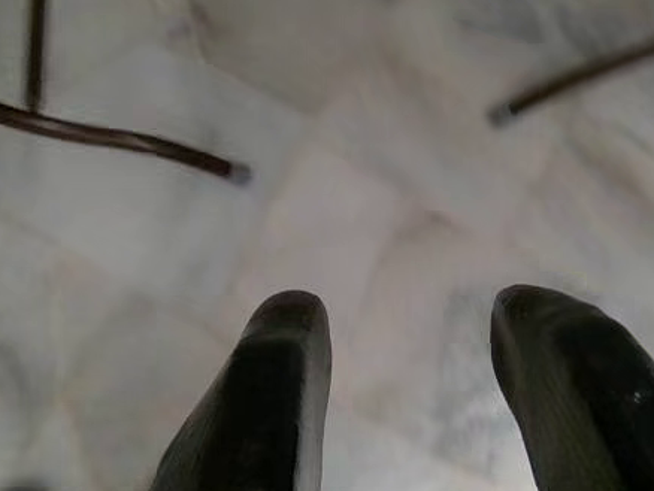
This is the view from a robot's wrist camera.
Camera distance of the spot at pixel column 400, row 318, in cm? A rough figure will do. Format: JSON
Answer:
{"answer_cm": 69}
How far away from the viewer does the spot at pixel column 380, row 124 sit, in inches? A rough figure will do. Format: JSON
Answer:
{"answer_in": 31}
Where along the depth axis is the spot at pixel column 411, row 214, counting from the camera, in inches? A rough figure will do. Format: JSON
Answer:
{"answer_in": 29}
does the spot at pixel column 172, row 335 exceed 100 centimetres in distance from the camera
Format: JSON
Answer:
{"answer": false}
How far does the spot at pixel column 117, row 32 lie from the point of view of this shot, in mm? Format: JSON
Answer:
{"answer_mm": 850}
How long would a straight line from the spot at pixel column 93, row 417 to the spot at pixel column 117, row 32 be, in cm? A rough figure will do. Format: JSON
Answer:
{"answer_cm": 52}
